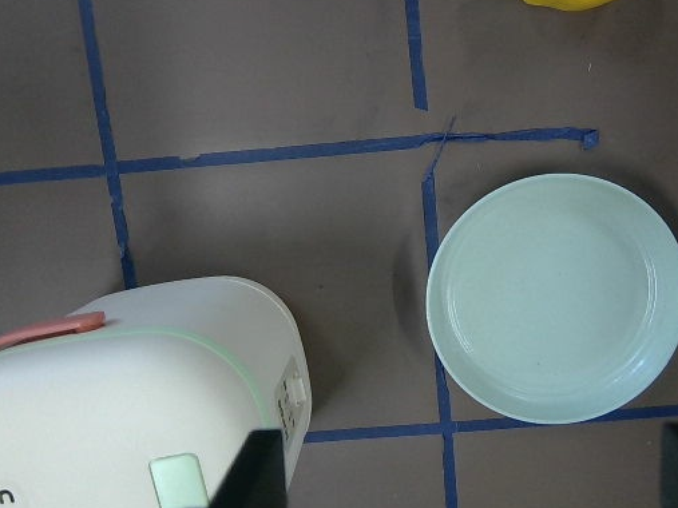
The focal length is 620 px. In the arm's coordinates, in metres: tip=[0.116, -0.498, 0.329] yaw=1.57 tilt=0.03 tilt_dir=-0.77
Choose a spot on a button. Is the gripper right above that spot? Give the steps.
Button: at (177, 476)
Where the gripper would land: (449, 244)
Offset right in the picture ~ -0.147 m
Offset up in the picture ~ -0.094 m
Picture right, in the arm's axes = (cos(yaw), sin(yaw)) = (cos(1.57), sin(1.57)) = (0.001, 1.000)
Picture up, in the arm's axes = (-sin(yaw), cos(yaw)) = (-1.000, 0.001)
Move = offset right * picture right + offset up * picture up = -0.147 * (0.001, 1.000) + (-0.094) * (-1.000, 0.001) = (0.094, -0.147) m
New position = tip + move = (0.116, -0.498) + (0.094, -0.147) = (0.210, -0.645) m
Distance to move = sqrt(0.094**2 + (-0.147)**2) = 0.174 m
Lined up (within 0.02 m)? 0.174 >= 0.02, so no
